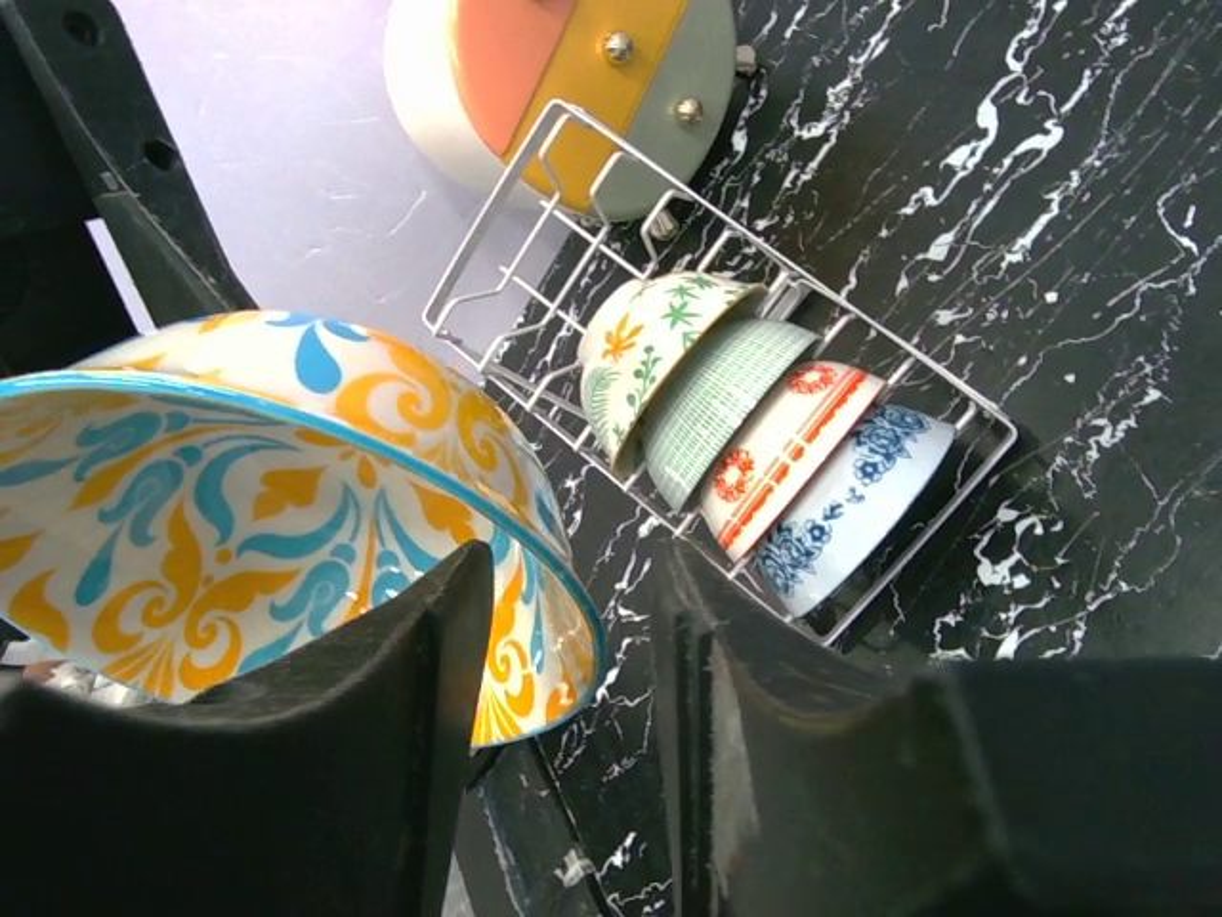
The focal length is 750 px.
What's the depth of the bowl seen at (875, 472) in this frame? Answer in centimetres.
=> 31.1 centimetres or so.
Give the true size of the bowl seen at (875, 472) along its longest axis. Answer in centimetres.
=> I'd guess 10.4 centimetres.
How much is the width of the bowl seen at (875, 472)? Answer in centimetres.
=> 3.7 centimetres
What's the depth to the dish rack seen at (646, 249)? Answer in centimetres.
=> The camera is 67.7 centimetres from the dish rack seen at (646, 249).
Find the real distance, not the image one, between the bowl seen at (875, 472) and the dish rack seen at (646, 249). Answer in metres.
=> I'd say 0.423 metres.
